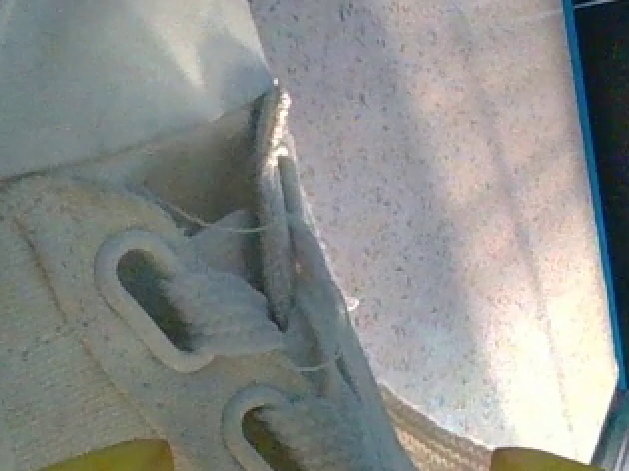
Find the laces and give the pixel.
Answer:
[280,224]

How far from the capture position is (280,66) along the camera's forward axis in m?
0.244

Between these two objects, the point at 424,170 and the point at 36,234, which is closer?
the point at 36,234

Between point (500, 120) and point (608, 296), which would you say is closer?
point (500, 120)

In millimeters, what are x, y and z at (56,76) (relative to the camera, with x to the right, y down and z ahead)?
(-35, -22, 105)

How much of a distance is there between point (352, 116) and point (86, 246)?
0.613 ft

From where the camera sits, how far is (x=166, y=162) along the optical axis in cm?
12.1

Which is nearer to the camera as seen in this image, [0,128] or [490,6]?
[0,128]

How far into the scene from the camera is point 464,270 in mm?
370

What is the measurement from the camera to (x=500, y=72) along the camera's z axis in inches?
17.68

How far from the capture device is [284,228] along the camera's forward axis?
135 millimetres

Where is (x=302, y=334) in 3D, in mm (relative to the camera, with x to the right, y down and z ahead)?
(-2, 16, 127)

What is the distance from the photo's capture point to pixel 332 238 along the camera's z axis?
264 mm

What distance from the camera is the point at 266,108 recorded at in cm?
14.1

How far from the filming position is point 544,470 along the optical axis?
0.083 m

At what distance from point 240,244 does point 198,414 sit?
0.029 meters

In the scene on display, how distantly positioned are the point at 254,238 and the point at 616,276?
66.2 centimetres

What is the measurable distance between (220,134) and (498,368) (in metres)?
0.303
